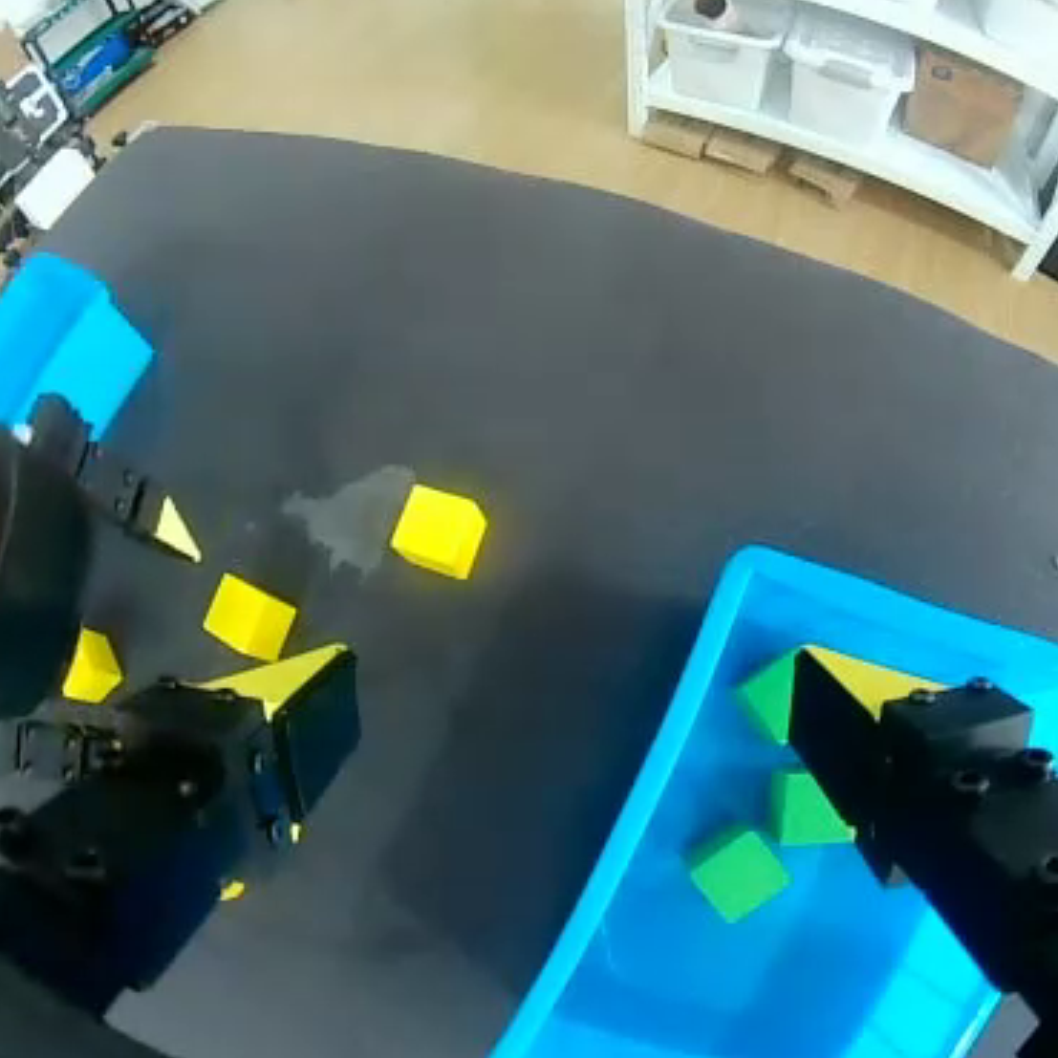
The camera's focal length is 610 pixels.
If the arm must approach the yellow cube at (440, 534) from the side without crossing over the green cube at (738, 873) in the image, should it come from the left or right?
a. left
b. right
a
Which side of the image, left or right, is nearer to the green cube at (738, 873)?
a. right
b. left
a
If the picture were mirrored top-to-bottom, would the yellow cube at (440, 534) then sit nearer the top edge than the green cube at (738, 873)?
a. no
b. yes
a
